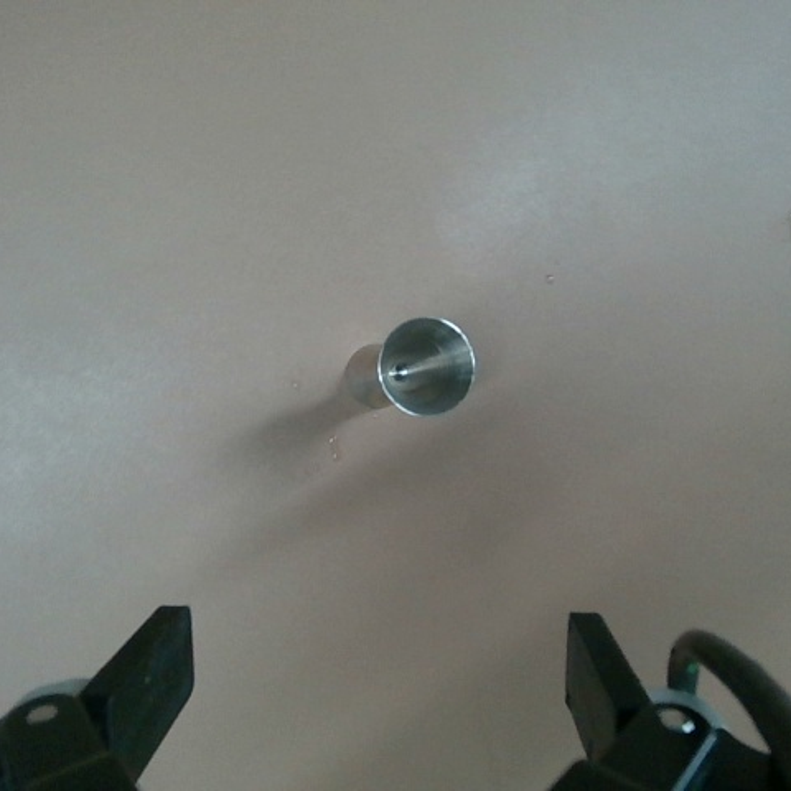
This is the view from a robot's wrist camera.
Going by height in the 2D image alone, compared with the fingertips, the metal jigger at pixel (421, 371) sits higher.
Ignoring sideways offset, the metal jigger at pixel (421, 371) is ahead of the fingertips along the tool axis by 16 cm.
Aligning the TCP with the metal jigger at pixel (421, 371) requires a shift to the right.
